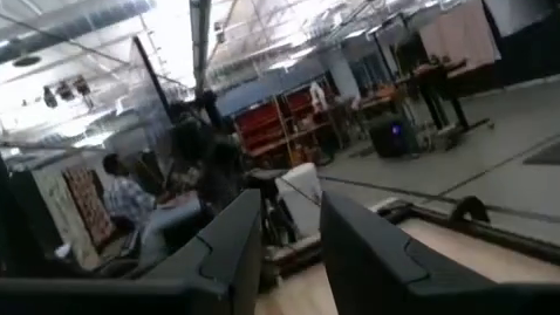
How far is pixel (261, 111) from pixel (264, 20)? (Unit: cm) About 129 cm apart.
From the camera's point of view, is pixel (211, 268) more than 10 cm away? no
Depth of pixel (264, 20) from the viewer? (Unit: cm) Around 524 cm.
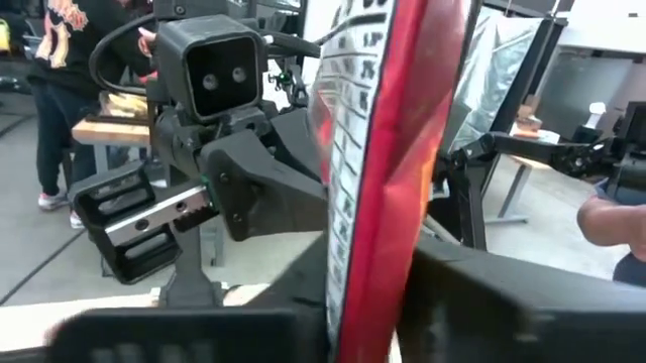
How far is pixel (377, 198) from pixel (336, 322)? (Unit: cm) About 3 cm apart.
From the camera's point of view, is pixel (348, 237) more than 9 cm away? no
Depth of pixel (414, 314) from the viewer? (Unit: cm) Around 7 cm.
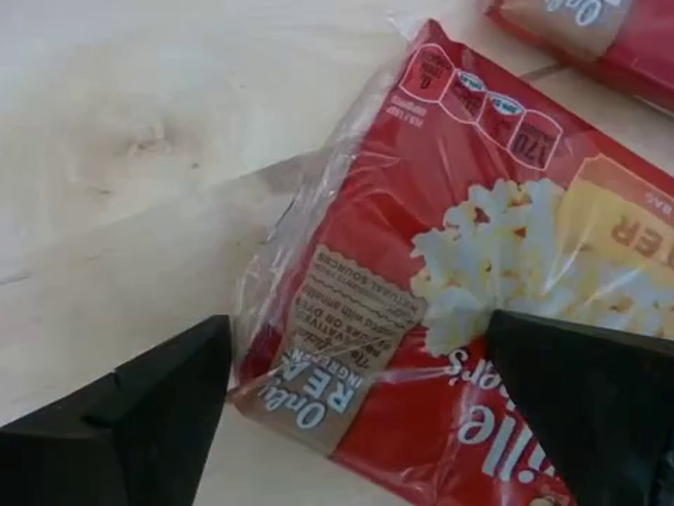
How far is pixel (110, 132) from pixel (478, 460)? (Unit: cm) About 12 cm apart.
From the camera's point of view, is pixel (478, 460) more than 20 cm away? no
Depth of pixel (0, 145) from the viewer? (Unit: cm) Around 11 cm.
